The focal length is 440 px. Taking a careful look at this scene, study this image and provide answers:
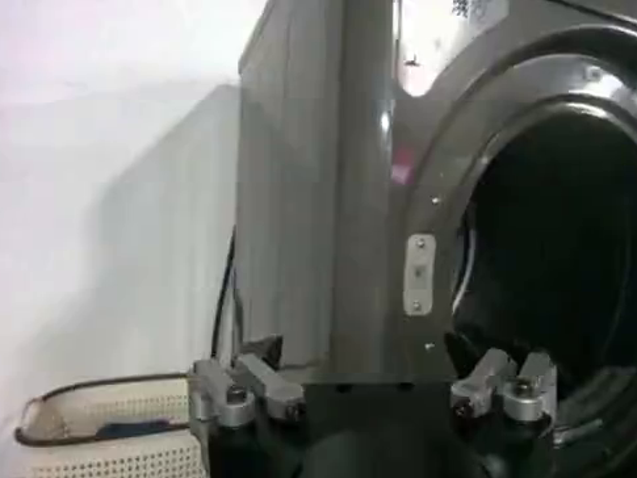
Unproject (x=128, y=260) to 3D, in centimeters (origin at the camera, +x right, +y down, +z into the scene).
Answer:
(-42.8, 4.9, 101.1)

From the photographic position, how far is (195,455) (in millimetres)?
723

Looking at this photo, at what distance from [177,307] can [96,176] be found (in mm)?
344

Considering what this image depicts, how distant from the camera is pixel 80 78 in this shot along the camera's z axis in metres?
0.985

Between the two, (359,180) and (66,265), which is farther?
(66,265)

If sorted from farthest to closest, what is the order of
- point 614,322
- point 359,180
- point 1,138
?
point 1,138 → point 614,322 → point 359,180

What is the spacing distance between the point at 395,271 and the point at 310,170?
16.0cm

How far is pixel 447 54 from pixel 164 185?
790mm

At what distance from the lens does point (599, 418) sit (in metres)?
0.614

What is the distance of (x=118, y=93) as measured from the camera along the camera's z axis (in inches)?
39.84

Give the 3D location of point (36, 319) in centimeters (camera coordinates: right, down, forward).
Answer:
(-58.9, 16.9, 94.3)

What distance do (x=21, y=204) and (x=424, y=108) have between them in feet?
2.923

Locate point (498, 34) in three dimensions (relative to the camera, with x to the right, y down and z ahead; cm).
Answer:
(18.7, -21.2, 43.8)

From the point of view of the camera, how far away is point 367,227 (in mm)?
415

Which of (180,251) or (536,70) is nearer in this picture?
(536,70)

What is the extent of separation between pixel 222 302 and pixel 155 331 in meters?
0.163

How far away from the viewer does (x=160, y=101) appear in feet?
3.422

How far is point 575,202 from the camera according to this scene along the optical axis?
61.8 cm

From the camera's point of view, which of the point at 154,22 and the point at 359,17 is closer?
the point at 359,17

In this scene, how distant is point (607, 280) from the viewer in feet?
2.124

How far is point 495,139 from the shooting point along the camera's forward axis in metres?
0.462

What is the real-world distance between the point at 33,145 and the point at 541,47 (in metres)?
0.975

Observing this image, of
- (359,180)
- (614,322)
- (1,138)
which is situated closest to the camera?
(359,180)
